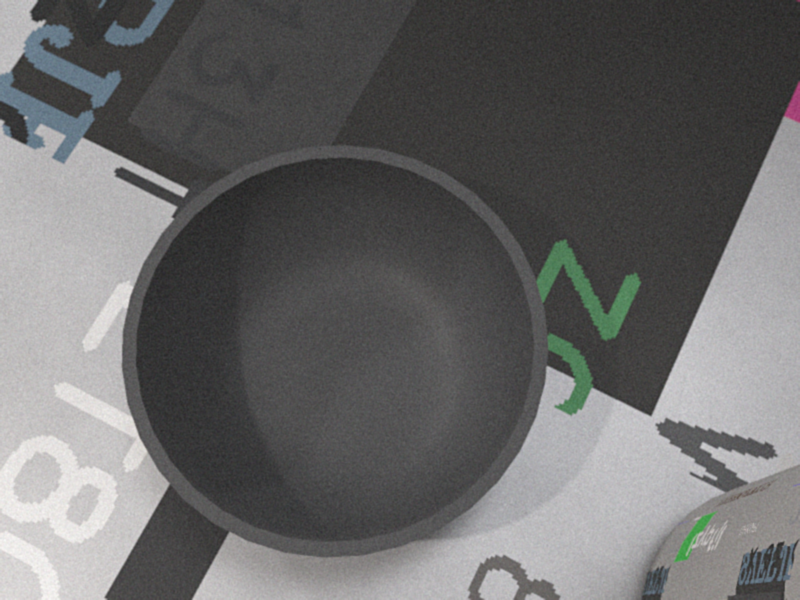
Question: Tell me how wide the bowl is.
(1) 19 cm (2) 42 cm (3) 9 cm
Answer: 3

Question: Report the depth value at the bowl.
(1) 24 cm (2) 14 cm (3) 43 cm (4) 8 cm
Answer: 1

